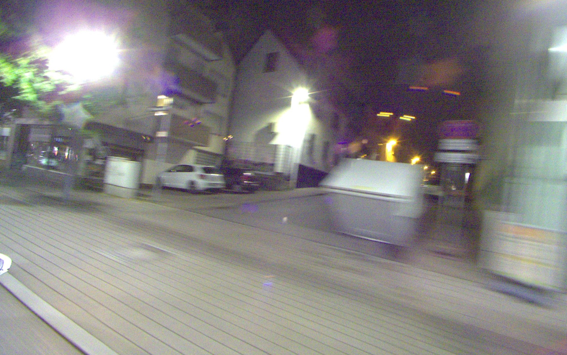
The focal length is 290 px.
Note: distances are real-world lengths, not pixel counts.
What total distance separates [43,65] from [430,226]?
1481cm

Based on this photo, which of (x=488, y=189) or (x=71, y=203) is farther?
(x=488, y=189)

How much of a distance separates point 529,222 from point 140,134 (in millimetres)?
16736

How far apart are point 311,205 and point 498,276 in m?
8.33

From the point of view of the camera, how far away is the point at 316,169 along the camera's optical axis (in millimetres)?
22504

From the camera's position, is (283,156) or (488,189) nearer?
(488,189)

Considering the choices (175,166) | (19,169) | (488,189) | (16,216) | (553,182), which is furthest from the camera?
(19,169)

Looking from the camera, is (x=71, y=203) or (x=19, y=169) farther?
(x=19, y=169)

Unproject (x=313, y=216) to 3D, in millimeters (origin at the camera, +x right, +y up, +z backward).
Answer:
(1015, -1062, -10353)

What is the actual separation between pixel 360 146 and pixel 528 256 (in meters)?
24.4

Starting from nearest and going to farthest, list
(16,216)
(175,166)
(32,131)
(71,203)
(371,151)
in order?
(16,216) < (71,203) < (175,166) < (32,131) < (371,151)

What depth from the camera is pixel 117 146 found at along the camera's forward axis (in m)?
15.4

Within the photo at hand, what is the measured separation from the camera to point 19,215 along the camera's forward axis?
655 centimetres

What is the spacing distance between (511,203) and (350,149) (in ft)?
74.1

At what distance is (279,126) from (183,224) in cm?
1429

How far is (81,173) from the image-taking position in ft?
46.5

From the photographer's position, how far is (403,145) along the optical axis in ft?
181

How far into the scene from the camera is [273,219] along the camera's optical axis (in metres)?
9.25

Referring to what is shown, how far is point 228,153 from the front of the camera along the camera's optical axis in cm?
2178

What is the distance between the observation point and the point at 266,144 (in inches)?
780

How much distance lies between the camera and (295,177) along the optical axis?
19.9m

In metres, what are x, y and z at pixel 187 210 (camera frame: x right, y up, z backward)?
(-3.23, -0.81, -9.74)

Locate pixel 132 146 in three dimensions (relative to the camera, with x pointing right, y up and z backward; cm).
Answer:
(-840, 205, -1605)
